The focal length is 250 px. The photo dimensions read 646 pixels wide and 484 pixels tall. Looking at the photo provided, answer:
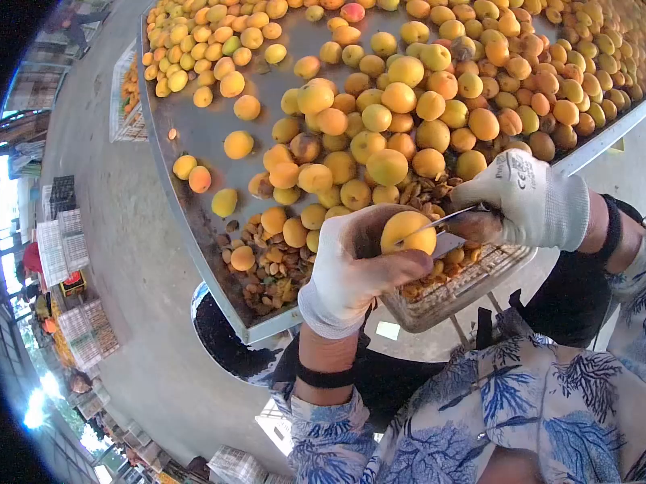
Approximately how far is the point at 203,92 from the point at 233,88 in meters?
0.075

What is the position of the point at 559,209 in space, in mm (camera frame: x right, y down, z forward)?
(180, -25, 124)

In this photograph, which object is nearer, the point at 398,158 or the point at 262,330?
the point at 398,158

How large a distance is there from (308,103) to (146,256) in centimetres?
130.4

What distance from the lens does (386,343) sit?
0.836 meters

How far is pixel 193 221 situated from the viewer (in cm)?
39.5

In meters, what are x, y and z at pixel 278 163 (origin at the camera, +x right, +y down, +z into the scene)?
(-0.061, -0.103, 0.315)

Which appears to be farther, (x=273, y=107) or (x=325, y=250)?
(x=273, y=107)

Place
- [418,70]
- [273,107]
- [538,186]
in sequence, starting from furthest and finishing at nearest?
[273,107], [418,70], [538,186]

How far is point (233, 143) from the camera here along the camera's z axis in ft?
1.129

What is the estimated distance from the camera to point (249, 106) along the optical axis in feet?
1.076

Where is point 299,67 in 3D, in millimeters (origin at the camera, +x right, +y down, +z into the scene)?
(-44, -257, 299)

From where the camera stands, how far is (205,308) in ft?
1.960

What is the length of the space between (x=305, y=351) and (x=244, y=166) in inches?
12.01

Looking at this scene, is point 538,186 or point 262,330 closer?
point 538,186

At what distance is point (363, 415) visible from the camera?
0.276 metres

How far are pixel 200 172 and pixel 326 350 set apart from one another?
1.147 ft

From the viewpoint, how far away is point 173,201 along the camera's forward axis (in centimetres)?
37.8

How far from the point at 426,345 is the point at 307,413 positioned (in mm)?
702

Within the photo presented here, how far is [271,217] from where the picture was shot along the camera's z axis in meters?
0.356

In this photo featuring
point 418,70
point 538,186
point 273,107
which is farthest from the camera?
point 273,107

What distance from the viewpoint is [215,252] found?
0.416 m

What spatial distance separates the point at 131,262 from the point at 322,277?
59.90 inches
